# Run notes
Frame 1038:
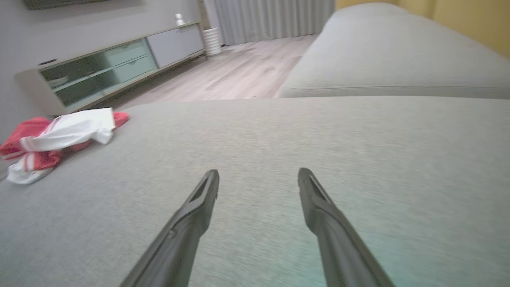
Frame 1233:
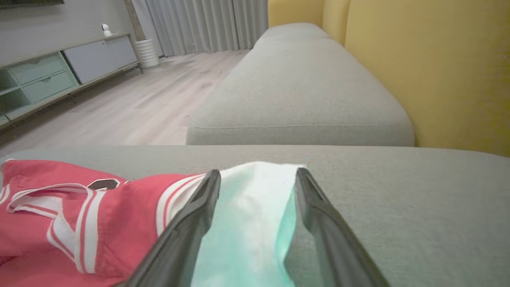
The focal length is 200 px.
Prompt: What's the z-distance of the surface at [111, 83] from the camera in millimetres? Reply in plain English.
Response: The surface at [111, 83] has a depth from the camera of 2404 mm.

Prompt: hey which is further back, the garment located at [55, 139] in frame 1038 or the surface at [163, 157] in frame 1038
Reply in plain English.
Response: For the garment located at [55, 139] in frame 1038 versus the surface at [163, 157] in frame 1038, the deeper object is the garment located at [55, 139] in frame 1038.

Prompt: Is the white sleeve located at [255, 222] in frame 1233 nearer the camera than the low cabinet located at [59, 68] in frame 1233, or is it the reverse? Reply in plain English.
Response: Comparing the white sleeve located at [255, 222] in frame 1233 with the low cabinet located at [59, 68] in frame 1233, the nearer to the camera is the white sleeve.

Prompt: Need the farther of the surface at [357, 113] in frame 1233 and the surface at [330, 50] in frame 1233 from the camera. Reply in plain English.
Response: Checking the surface at [357, 113] in frame 1233 against the surface at [330, 50] in frame 1233, the farther from the camera turns out to be the surface at [330, 50] in frame 1233.

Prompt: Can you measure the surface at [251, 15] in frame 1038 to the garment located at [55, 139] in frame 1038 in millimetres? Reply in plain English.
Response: A straight line from the surface at [251, 15] in frame 1038 to the garment located at [55, 139] in frame 1038 would be 3813 mm long.

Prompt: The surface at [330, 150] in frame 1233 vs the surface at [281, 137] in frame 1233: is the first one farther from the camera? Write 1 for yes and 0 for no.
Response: 0

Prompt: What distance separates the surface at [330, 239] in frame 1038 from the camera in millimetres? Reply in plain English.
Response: The z-distance from the camera to the surface at [330, 239] in frame 1038 is 70 mm.

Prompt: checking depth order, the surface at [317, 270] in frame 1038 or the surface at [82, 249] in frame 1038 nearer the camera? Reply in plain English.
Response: Between the surface at [317, 270] in frame 1038 and the surface at [82, 249] in frame 1038, the one more in the foreground is the surface at [317, 270] in frame 1038.

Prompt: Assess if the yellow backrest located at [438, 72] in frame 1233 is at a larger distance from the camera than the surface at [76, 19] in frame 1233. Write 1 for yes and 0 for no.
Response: 0

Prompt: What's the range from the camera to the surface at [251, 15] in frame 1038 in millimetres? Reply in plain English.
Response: The z-distance from the camera to the surface at [251, 15] in frame 1038 is 3259 mm.

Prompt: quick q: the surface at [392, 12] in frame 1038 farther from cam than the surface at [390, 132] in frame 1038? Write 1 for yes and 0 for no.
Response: 1

